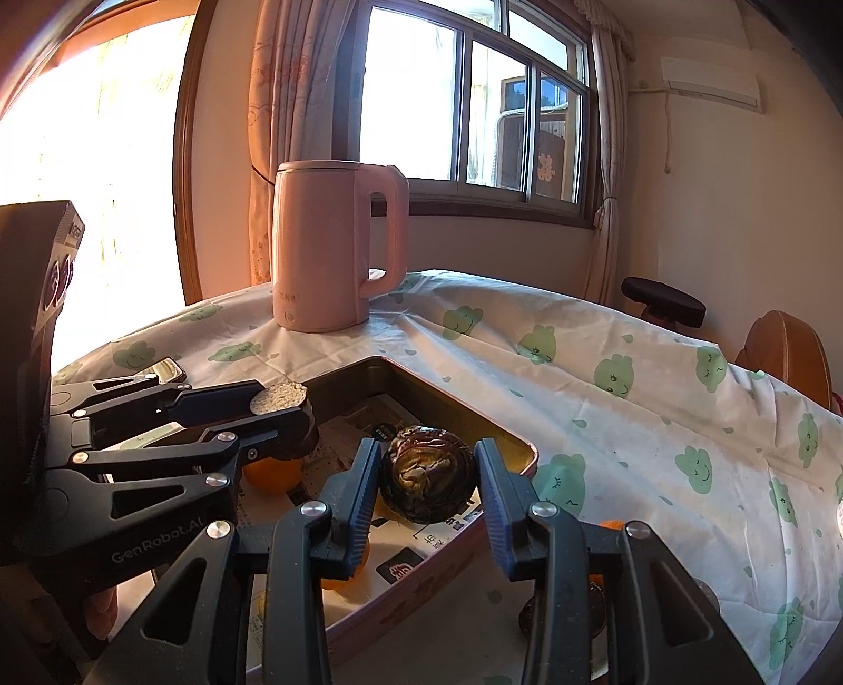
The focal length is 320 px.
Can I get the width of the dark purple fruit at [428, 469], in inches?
1.3 inches
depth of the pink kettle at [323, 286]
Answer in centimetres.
Estimated at 37.6 centimetres.
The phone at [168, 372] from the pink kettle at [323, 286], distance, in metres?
Best guess: 0.216 metres.
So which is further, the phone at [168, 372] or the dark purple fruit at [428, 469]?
The phone, it's more distant.
